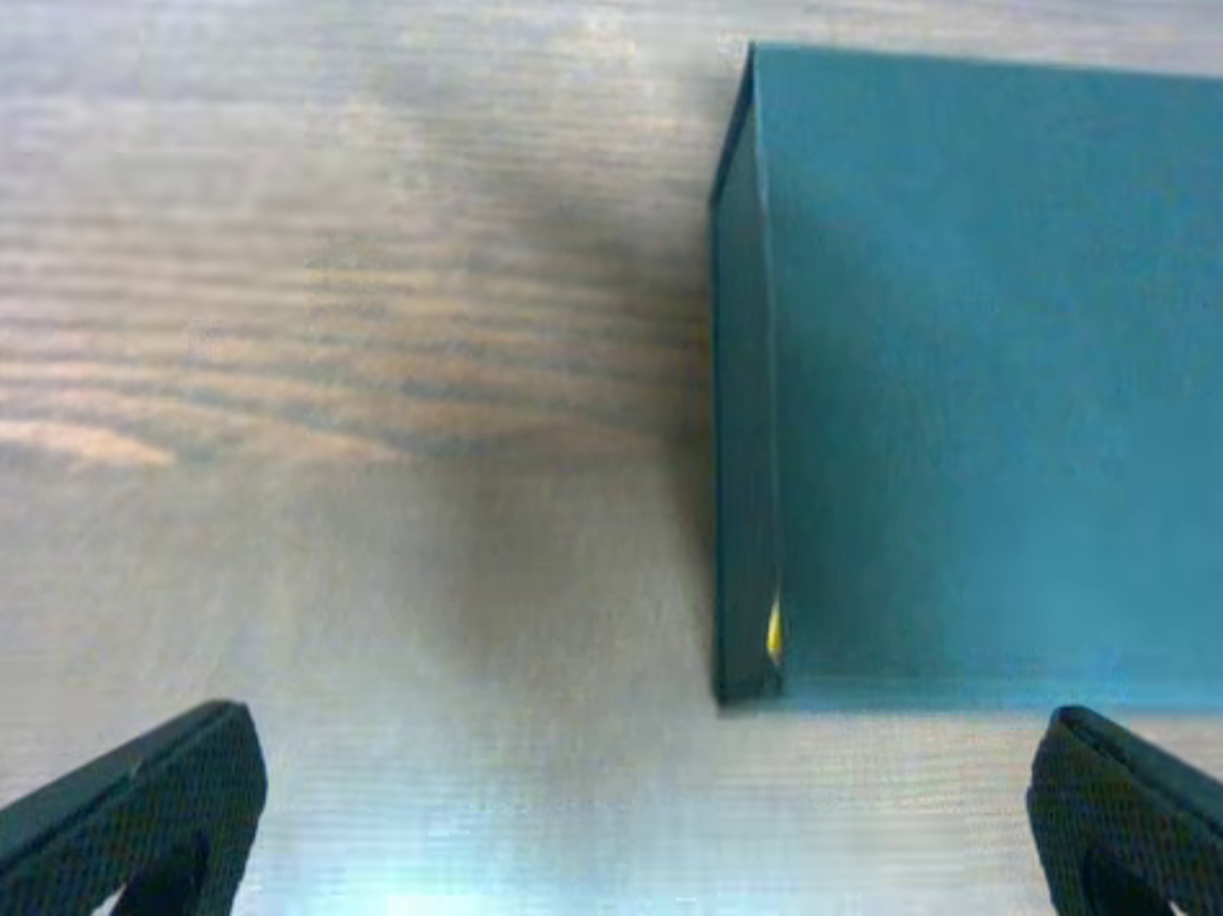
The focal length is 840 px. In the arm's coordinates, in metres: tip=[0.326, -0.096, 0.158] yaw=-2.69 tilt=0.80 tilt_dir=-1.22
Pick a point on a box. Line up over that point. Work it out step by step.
Box: at (1090, 305)
Going straight down, the gripper lands at: (579, 750)
Error right in the picture ≈ 0.127 m
Error up in the picture ≈ 0.111 m
Picture right, in the arm's axes = (cos(yaw), sin(yaw)) = (cos(-2.69), sin(-2.69)) = (-0.900, -0.436)
Picture up, in the arm's axes = (-sin(yaw), cos(yaw)) = (0.436, -0.900)
Move = error right · picture right + error up · picture up = 0.127 · (-0.900, -0.436) + 0.111 · (0.436, -0.900) = (-0.066, -0.155) m
Target = tip + move = (0.326, -0.096) + (-0.066, -0.155) = (0.260, -0.251) m
Distance to move = √((-0.066)² + (-0.155)²) = 0.168 m
Lined up before the move (within 0.02 m)? 0.168 ≥ 0.02, so no
